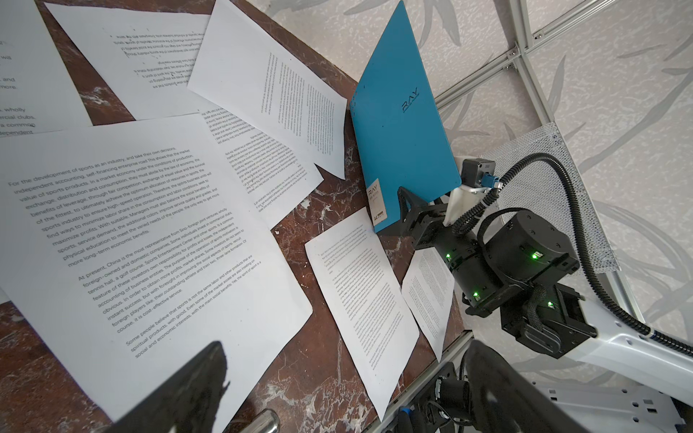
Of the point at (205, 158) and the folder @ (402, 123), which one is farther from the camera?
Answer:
folder @ (402, 123)
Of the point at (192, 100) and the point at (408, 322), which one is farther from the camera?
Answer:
point at (408, 322)
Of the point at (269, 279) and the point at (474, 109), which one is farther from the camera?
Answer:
point at (474, 109)
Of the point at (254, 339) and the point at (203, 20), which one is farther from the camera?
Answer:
point at (203, 20)
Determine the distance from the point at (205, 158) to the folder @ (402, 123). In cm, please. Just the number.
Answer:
30.5
